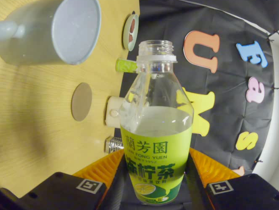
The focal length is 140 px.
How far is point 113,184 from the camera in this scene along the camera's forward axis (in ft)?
0.260

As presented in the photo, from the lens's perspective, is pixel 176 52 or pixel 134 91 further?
pixel 176 52

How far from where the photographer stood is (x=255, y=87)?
31.99 inches

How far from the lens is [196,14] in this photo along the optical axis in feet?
2.353

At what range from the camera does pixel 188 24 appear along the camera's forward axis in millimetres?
733

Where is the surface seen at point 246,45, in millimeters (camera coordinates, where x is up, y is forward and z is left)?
(577, 780, -905)

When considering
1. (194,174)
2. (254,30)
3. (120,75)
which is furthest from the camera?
(254,30)

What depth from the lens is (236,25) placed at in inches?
29.49

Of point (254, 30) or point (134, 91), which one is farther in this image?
point (254, 30)

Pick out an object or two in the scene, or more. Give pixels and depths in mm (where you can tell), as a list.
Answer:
- clear bottle (157, 121)
- round brown coaster (82, 102): 291 mm
- grey cup (53, 30)
- cream-coloured cylinder (113, 112): 486 mm
- small round dish (131, 31)
- wooden table (24, 130)

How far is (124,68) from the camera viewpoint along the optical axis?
51.2cm

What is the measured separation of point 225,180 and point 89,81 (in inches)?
13.03

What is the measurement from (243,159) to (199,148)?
1.777ft

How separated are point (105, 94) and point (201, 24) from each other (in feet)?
2.908

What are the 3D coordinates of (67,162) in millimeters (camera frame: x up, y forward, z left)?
(-141, 232, 157)

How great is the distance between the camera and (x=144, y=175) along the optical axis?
0.103 m

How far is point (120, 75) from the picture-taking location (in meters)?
0.628

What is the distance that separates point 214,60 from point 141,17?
0.612m
